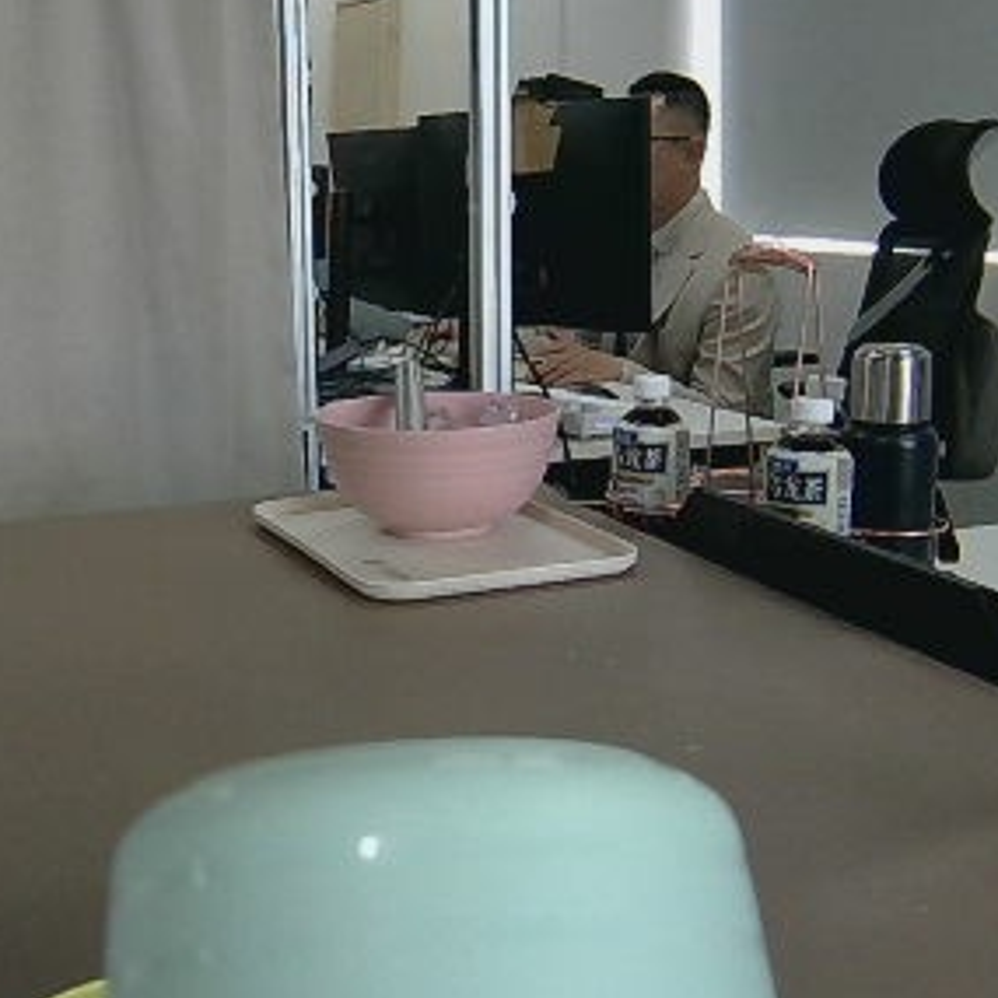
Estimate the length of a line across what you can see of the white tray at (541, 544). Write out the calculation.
True size ≈ 25.8 cm
Opposite edges: (291, 544), (634, 555)
Apparent size = √((634 − 291)² + (555 − 544)²) = 343 px
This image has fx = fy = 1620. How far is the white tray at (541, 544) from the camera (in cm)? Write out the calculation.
Distance from the camera = focal length × true size / apparent size = 1620 × 25.8 / 343 = 121.9 cm
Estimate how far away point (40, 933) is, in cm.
65.5
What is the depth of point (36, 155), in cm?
193.4
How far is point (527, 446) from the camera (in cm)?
125.0
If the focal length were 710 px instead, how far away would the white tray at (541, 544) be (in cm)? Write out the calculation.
Distance from the camera = focal length × true size / apparent size = 710 × 25.8 / 343 = 53.4 cm
